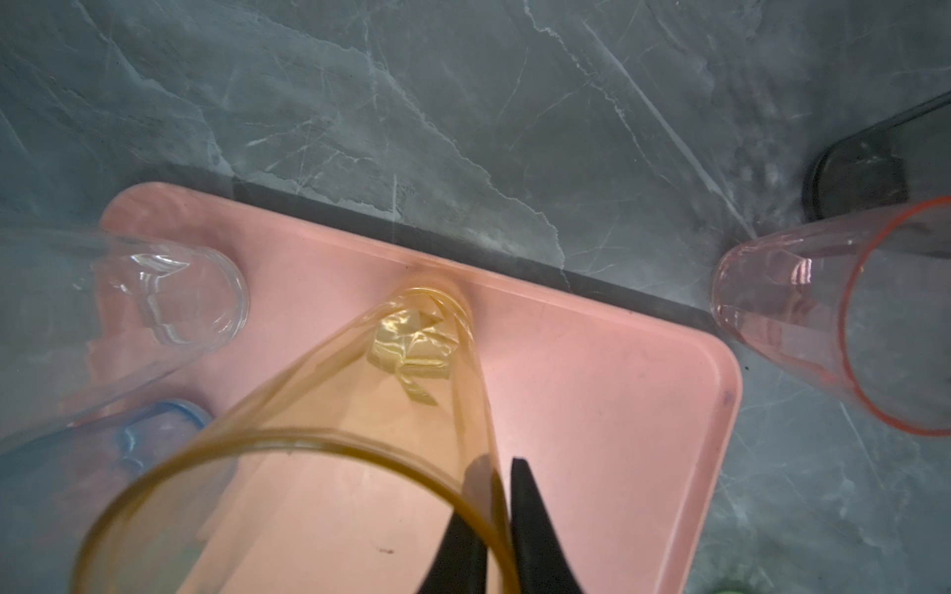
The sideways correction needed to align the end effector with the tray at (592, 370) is 2.5 inches to the right.
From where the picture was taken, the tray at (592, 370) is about 8.3 inches away.
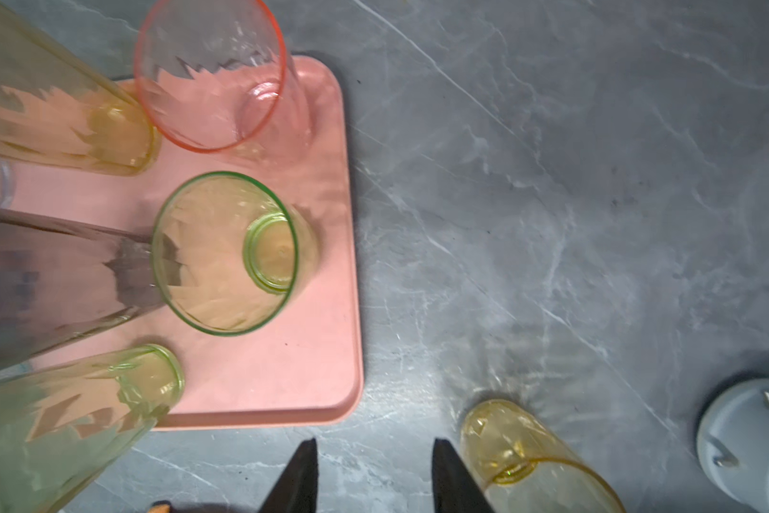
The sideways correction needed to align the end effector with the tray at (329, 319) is 1.2 inches to the left.
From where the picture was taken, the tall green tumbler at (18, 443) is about 6.2 inches away.
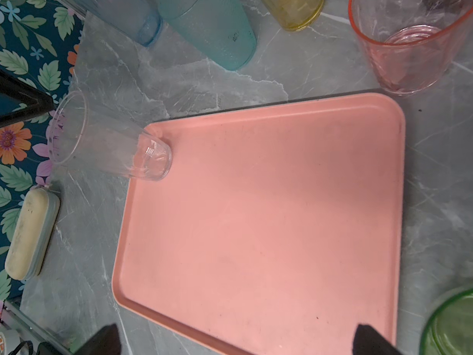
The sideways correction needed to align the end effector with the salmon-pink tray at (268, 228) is 1.7 inches to the right.
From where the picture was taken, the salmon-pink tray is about 11.7 inches away.
